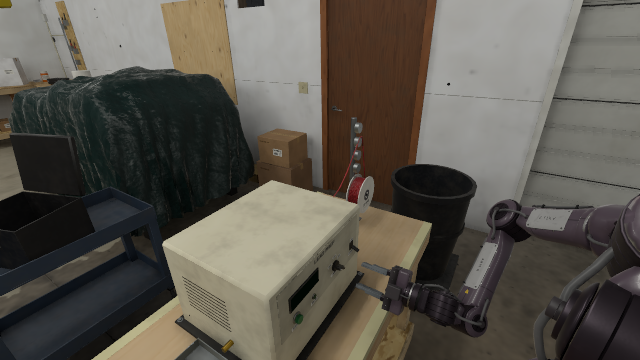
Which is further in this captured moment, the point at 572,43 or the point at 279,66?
the point at 279,66

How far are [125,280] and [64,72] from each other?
21.721ft

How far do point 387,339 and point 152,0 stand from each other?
16.086ft

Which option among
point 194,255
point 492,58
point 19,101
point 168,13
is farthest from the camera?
point 168,13

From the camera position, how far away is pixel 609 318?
6.72 inches

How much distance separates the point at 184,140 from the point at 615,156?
11.386 ft

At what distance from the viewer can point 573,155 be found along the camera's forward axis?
2.331 m

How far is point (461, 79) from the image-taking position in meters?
2.424

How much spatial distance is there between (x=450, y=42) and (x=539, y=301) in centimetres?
202.7

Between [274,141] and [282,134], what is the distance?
186 mm

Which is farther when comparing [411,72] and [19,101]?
[19,101]

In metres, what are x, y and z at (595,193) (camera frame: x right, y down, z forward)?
(2.182, 0.107, 2.345)

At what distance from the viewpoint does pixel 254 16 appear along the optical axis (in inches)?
128.56

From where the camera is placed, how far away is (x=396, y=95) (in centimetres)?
276.4

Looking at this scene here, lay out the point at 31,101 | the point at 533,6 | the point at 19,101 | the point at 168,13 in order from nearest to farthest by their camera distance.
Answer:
the point at 533,6, the point at 31,101, the point at 19,101, the point at 168,13

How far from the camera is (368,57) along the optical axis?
2772 mm

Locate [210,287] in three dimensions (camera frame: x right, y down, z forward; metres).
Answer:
(-0.273, 0.268, 0.737)

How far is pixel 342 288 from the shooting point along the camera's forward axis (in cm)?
99.0

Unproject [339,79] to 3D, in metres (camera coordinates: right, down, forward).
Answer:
(0.198, -1.022, 3.013)

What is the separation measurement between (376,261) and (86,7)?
21.305 feet

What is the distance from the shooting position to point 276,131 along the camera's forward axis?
3410 mm

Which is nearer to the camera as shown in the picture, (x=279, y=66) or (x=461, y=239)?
(x=461, y=239)

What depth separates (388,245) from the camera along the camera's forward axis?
1255 millimetres
